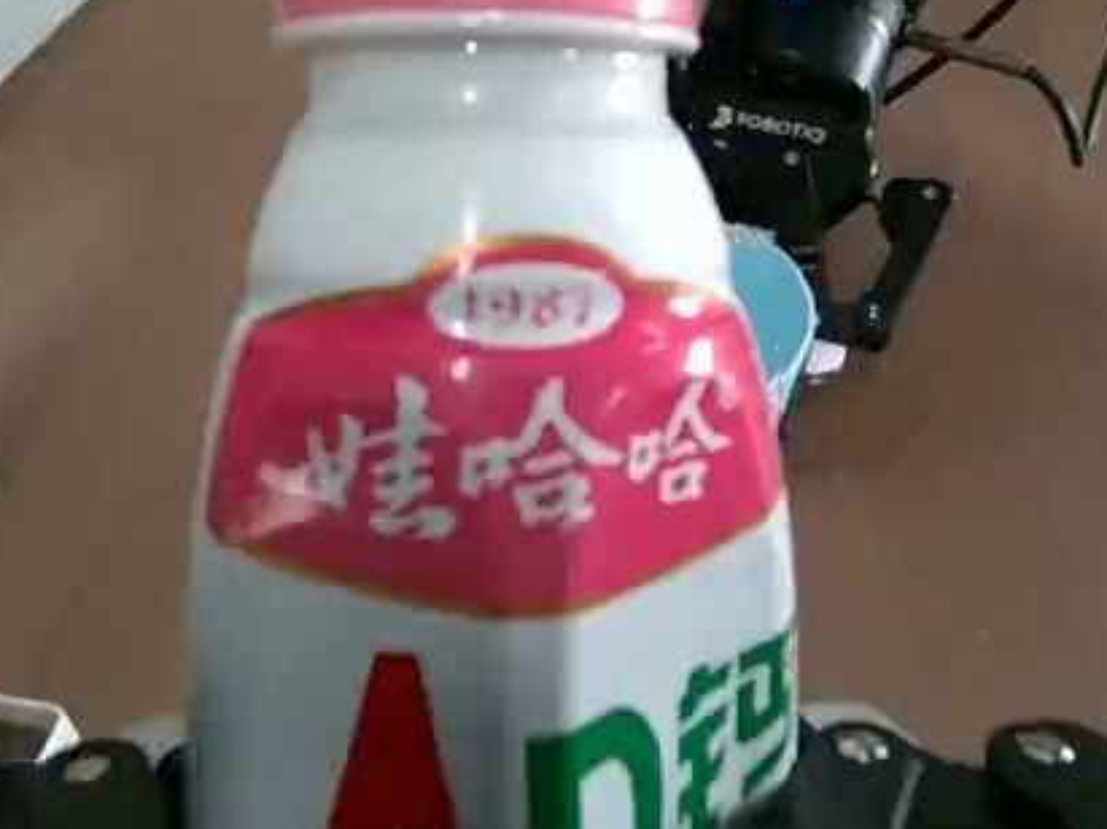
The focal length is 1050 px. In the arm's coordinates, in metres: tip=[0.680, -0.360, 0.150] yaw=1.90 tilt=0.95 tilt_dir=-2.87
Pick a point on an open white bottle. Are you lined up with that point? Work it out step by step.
Open white bottle: at (499, 445)
Spot straight below the gripper: (555, 638)
Error right in the picture ≈ -0.005 m
Error up in the picture ≈ -0.029 m (as if seen from straight overhead; perspective puts the point's pixel above the landing spot)
Picture right, in the arm's axes = (cos(yaw), sin(yaw)) = (cos(1.90), sin(1.90)) = (-0.323, 0.946)
Picture up, in the arm's axes = (-sin(yaw), cos(yaw)) = (-0.946, -0.323)
Move = error right × picture right + error up × picture up = -0.005 × (-0.323, 0.946) + (-0.029) × (-0.946, -0.323) = (0.029, 0.005) m
New position = tip + move = (0.680, -0.360) + (0.029, 0.005) = (0.709, -0.355) m
Length of the move = √(0.029² + 0.005²) = 0.029 m
Lined up (within 0.02 m)? 0.029 ≥ 0.02, so no
